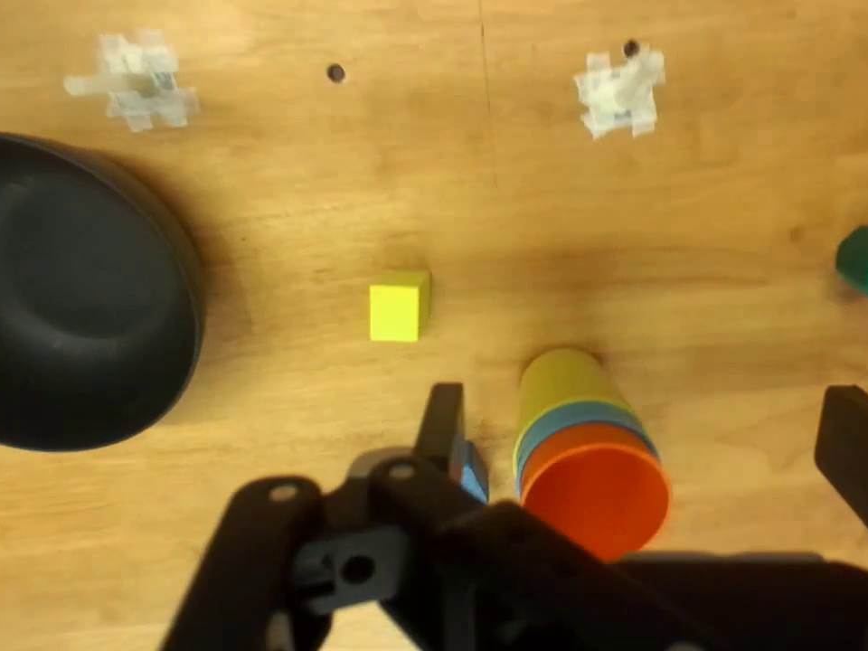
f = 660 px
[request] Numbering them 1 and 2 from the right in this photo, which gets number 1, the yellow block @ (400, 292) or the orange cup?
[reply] the orange cup
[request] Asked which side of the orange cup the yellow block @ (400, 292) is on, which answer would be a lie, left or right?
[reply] right
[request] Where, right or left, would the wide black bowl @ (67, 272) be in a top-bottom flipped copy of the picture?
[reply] left
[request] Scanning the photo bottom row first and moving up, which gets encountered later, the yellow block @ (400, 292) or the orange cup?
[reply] the yellow block
